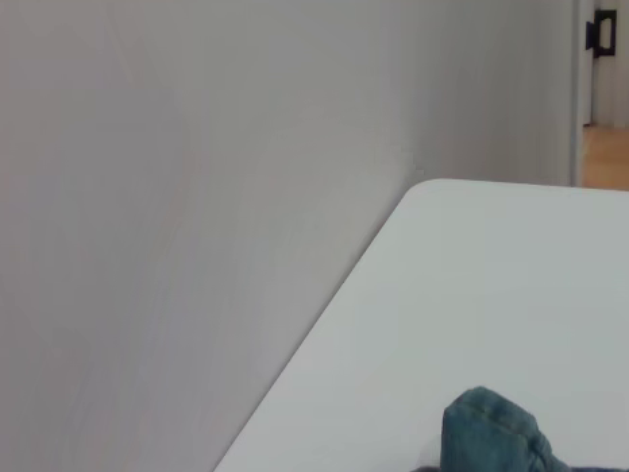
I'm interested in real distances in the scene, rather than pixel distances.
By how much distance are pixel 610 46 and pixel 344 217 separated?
72.18 inches

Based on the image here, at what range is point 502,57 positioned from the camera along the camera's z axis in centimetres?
98.3

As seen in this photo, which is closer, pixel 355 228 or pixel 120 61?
pixel 120 61

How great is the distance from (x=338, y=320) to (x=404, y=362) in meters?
0.07

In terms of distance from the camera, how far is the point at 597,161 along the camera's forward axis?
7.244 feet

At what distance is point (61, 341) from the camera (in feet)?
1.22

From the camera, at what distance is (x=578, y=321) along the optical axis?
556mm

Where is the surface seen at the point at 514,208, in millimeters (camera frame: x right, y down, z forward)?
(161, -22, 678)

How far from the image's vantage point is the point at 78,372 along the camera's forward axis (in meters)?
0.39

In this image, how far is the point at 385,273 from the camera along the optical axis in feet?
2.07

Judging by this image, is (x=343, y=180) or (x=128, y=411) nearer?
(x=128, y=411)

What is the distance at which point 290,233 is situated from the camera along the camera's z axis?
55.7 centimetres

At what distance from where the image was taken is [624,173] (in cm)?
214.6

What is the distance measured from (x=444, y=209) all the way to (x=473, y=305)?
12.8cm

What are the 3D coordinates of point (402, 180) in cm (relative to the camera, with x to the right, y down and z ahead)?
(7.8, -5.0, 73.5)

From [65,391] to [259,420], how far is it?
0.17 metres

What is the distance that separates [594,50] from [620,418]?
195.0 cm

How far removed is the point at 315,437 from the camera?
504 millimetres

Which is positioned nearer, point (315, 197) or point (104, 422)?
point (104, 422)

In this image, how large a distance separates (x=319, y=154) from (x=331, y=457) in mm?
209

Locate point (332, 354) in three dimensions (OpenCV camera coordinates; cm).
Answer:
(1.2, 8.1, 56.3)
